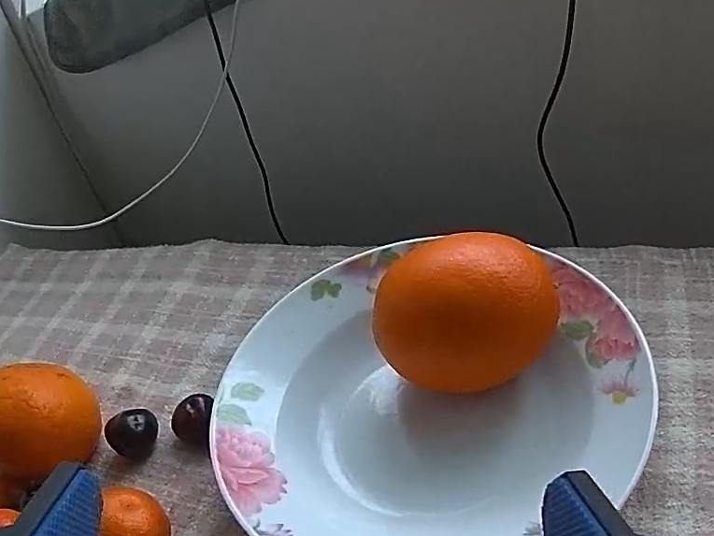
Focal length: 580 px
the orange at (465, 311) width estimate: 3 inches
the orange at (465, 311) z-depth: 8 inches
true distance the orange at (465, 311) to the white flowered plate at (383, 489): 3 inches
